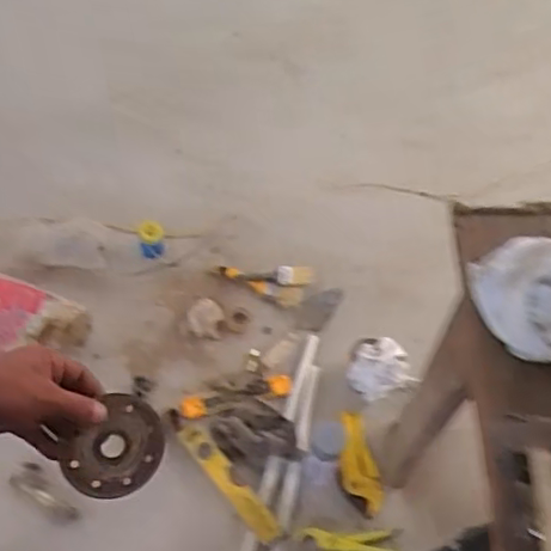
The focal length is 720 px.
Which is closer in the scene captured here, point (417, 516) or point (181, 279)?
point (417, 516)

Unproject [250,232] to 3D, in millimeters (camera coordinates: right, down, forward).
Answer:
(-69, -119, 2013)

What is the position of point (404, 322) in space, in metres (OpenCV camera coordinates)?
(0.319, 0.116, 1.763)

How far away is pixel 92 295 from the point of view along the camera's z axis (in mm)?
1905

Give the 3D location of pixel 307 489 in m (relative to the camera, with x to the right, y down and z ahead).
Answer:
(0.069, 0.454, 1.520)

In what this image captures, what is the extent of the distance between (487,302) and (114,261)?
1.36 m

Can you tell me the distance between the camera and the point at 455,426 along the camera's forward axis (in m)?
1.50

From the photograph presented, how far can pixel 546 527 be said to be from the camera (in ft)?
2.00

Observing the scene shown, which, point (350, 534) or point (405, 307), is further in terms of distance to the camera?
point (405, 307)

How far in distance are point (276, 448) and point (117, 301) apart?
62.5 cm

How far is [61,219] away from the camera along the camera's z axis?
80.65 inches

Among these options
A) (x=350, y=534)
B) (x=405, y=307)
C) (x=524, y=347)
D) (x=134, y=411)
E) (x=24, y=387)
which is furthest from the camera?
(x=405, y=307)

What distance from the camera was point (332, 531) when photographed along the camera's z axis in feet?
4.84

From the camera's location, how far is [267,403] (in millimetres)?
1625

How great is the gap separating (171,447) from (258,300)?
0.43m

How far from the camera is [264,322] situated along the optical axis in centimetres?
176.5

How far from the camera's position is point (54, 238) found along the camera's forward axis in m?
2.01

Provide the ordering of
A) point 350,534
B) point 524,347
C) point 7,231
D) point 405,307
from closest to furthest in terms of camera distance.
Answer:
point 524,347 → point 350,534 → point 405,307 → point 7,231

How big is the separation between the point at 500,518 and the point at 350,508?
2.828 ft

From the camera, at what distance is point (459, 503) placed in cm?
144.4

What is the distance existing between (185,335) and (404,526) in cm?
66.9

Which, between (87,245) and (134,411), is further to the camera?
(87,245)

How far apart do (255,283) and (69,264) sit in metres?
0.51
